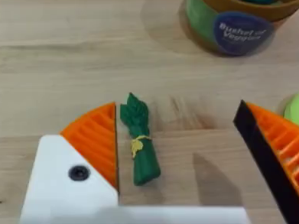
depth reading for point (112, 26) (mm) ... 259
depth of point (1, 99) (mm) ... 221
point (177, 80) depth estimate (mm) ... 252
depth reading for point (174, 84) (mm) ... 250
distance camera to point (203, 68) (mm) ... 261
lens-to-point (1, 89) distance (mm) ... 225
estimated depth of point (162, 97) (mm) ... 243
